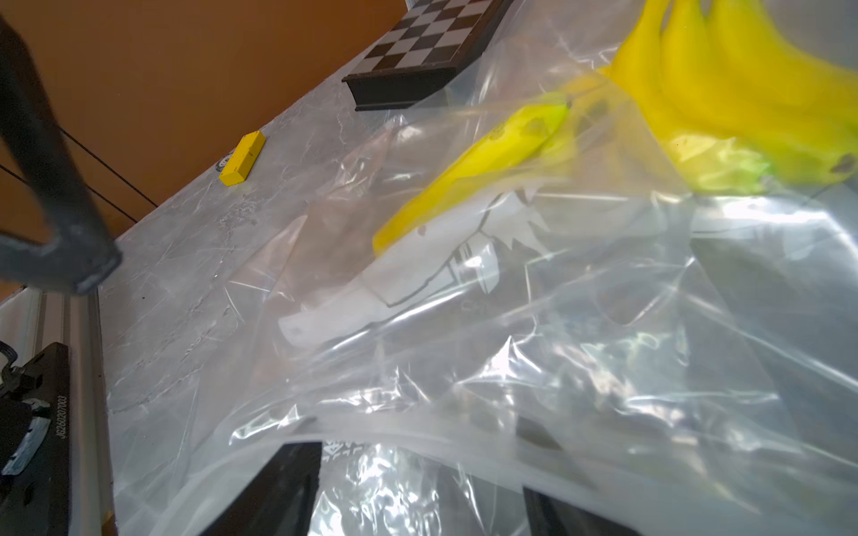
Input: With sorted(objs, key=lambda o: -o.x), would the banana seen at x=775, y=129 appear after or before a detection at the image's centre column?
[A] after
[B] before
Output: B
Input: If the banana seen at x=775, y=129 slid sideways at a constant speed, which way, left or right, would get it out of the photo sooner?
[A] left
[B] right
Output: B
